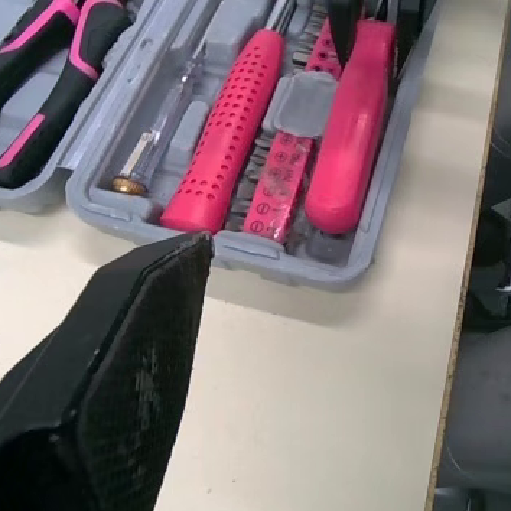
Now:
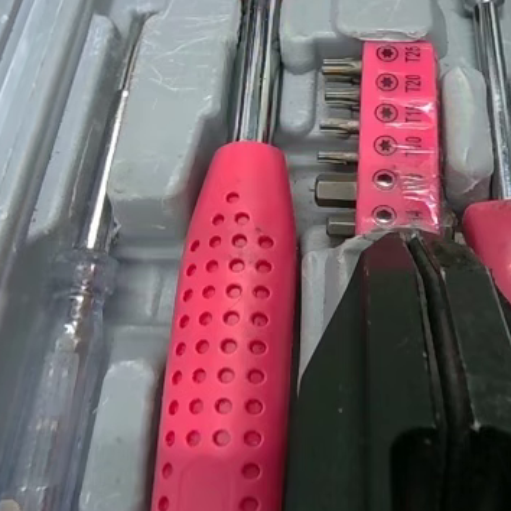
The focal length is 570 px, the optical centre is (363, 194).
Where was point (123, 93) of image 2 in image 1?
[221, 2]
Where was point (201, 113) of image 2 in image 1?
[252, 15]
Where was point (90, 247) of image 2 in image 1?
[194, 58]
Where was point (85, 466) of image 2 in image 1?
[175, 133]
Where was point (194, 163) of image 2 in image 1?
[244, 34]
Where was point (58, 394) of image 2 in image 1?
[170, 106]
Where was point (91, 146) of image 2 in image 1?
[203, 20]
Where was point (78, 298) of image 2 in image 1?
[185, 76]
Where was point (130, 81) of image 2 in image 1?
out of view
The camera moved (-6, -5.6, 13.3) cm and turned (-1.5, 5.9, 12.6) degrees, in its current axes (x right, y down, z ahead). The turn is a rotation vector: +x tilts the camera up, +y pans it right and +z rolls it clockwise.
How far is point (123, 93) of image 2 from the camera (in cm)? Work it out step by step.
Match in image 1: (221, 2)
Lens distortion: small
With the camera's turn undone = (221, 2) rotated by (1.5, -5.9, -12.6) degrees = (113, 22)
Parallax in y = 22 - 93 = -71 px
Pixels from centre = 22 - 194 = -172 px
Depth = (focal length * move down - pixels from centre * move ahead) / parallax = (570 * (-5.6) - (-172) * 13.3) / (-71) = (-3192 - (-2287.6)) / (-71) = -904.4 / (-71) = 12.7 cm
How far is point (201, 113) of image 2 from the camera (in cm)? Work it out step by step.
Match in image 1: (252, 15)
Lens distortion: small
With the camera's turn undone = (252, 15) rotated by (1.5, -5.9, -12.6) degrees = (149, 29)
Parallax in y = 29 - 113 = -84 px
Pixels from centre = 29 - 194 = -165 px
Depth = (focal length * move down - pixels from centre * move ahead) / parallax = (570 * (-5.6) - (-165) * 13.3) / (-84) = (-3192 - (-2194.5)) / (-84) = -997.5 / (-84) = 11.9 cm
